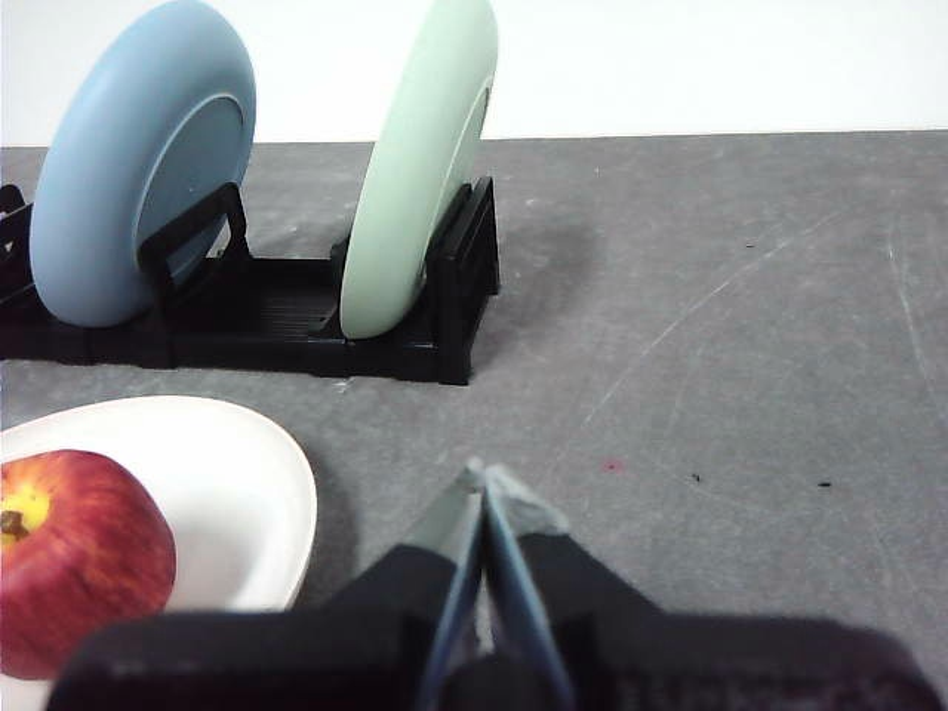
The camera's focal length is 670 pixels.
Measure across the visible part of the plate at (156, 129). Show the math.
Real size ≈ 17.9 cm
Edges: (40, 295), (235, 32)
Size in the image = √((235 − 40)² + (295 − 32)²) = 327 px
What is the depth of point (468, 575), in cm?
10.4
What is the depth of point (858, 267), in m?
0.45
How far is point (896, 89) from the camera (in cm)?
67.2
